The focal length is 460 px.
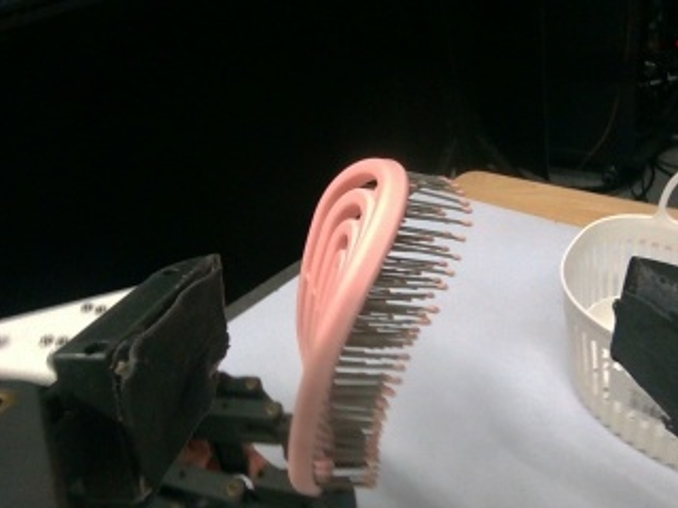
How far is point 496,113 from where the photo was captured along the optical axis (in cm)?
155.5

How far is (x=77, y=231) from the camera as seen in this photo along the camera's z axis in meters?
1.039

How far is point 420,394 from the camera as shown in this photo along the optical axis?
14.04 inches

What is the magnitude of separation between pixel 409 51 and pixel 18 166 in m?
1.122

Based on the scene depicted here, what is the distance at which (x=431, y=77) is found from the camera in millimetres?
1489

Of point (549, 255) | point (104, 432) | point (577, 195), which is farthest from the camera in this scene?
point (577, 195)

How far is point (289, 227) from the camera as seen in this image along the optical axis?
145.0cm

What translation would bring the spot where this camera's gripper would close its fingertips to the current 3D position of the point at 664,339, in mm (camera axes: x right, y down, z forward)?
(38, 8, -38)

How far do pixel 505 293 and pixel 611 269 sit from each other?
0.357ft

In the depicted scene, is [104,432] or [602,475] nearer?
[104,432]

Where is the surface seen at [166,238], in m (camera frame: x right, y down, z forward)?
(-0.430, -0.040, 1.188)

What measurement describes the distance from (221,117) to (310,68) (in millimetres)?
301

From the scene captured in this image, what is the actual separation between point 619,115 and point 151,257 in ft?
4.808

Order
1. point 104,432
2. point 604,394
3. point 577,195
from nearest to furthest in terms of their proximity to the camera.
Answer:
point 104,432 → point 604,394 → point 577,195

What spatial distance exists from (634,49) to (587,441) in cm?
143.3

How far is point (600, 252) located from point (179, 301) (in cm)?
31.6

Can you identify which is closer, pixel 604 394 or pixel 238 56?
pixel 604 394

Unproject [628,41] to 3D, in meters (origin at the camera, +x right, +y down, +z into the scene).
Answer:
(0.852, -0.628, 1.287)

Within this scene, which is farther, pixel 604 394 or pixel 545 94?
pixel 545 94

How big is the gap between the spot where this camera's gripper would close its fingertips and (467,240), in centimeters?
41.1

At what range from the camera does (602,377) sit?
258 millimetres

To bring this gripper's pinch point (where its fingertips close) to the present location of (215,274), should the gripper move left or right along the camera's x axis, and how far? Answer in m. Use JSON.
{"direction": "left", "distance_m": 0.040}

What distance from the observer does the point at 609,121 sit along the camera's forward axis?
1446 mm

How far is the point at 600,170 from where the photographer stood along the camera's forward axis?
61.26 inches

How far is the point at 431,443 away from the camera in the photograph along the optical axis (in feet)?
1.050

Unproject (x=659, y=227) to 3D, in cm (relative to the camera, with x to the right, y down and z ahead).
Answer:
(21.1, -1.7, 28.6)

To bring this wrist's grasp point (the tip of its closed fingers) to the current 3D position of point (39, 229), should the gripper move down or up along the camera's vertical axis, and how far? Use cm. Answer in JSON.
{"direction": "up", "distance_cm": 5.7}
